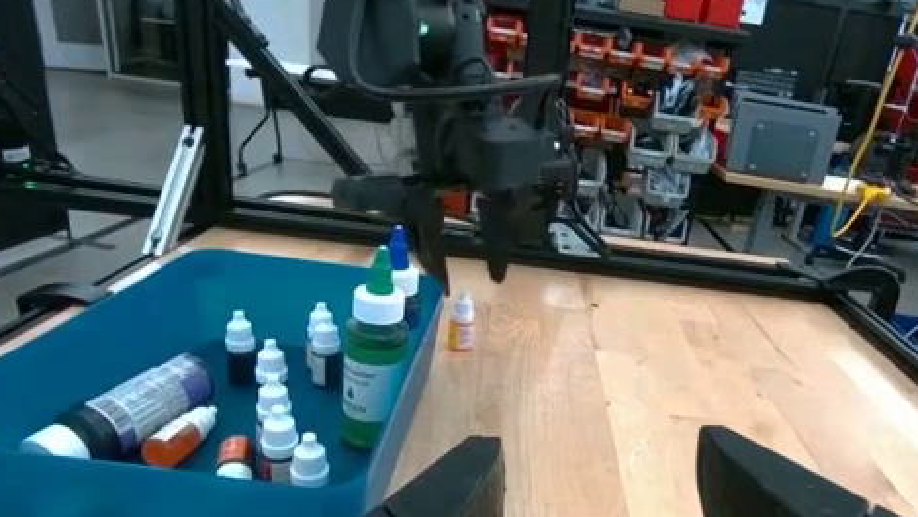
Which side would I find the small white-capped bottle at (310,467) on relative to my fingers, left or right?
Left
Which side would I find the taller green bottle at (374,351) on relative to my fingers, left or right?
Left
How far to the side of the end effector does the tiny orange bottle at (171,445) lie? A rough figure will do.
Left: 199 millimeters
360 millimeters forward along the gripper axis — would that still leave it short of the small white-capped bottle at (310,467)?
Nope
